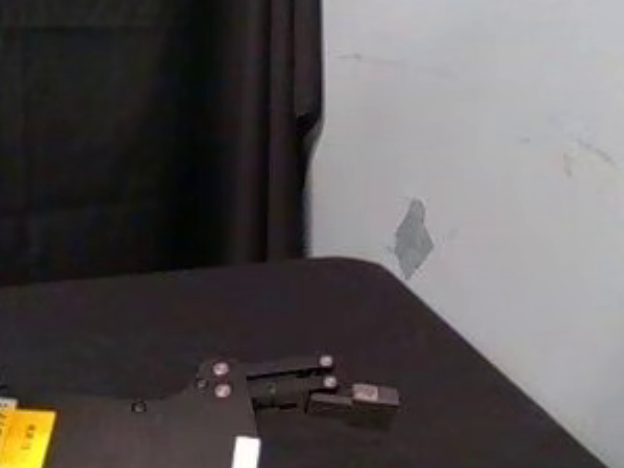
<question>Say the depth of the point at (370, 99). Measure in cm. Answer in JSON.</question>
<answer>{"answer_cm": 79.4}</answer>
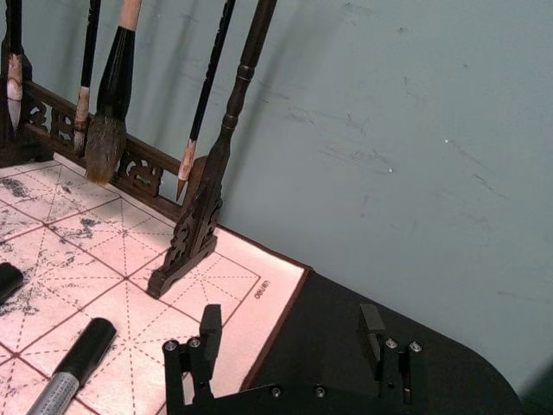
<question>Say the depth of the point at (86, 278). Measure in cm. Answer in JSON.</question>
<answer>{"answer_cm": 29.5}</answer>
